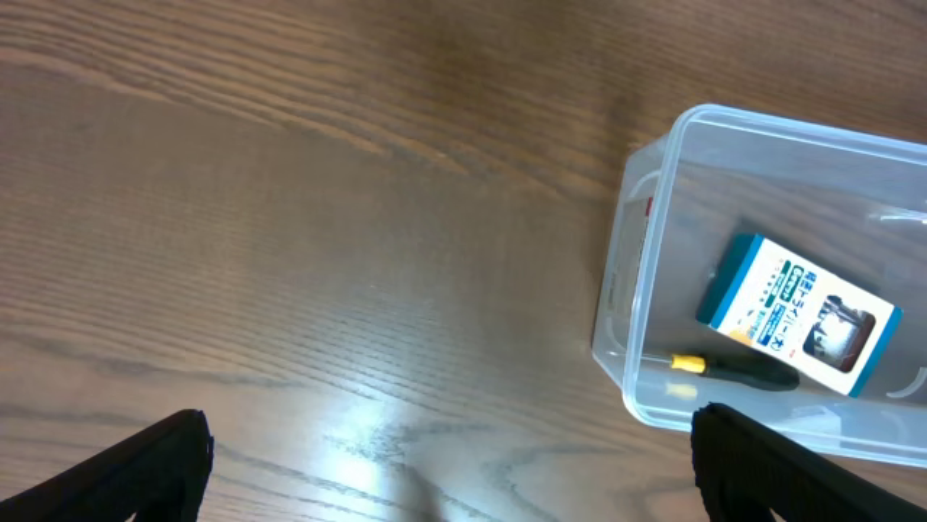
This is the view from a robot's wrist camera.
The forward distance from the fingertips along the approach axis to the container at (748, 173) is 29 centimeters.
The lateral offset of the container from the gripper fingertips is 22 centimeters to the right.
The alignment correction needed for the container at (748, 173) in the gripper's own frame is 22 centimeters to the right and 3 centimeters down.
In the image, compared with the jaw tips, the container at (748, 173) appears higher.
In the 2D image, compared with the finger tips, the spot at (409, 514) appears lower.
